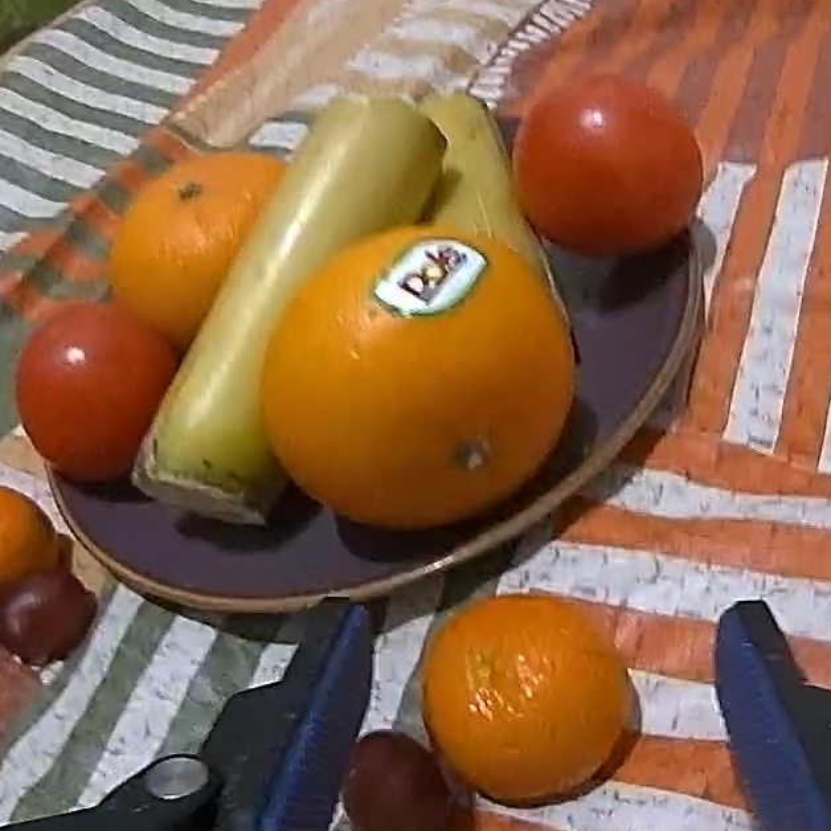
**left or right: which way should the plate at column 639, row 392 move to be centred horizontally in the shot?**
left

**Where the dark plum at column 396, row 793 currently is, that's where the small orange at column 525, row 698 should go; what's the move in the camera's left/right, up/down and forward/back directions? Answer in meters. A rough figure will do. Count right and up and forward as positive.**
-0.02, -0.02, 0.00

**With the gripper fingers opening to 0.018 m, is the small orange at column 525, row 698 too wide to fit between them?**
yes

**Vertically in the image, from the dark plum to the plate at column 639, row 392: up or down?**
up

